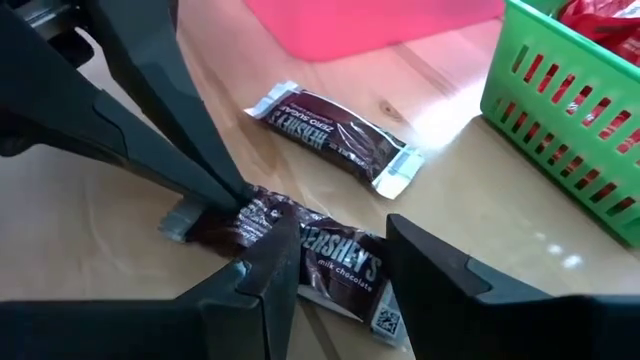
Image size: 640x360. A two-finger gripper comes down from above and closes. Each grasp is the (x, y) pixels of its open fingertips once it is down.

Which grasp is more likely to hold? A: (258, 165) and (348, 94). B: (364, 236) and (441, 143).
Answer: A

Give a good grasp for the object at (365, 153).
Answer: [[295, 169], [359, 111]]

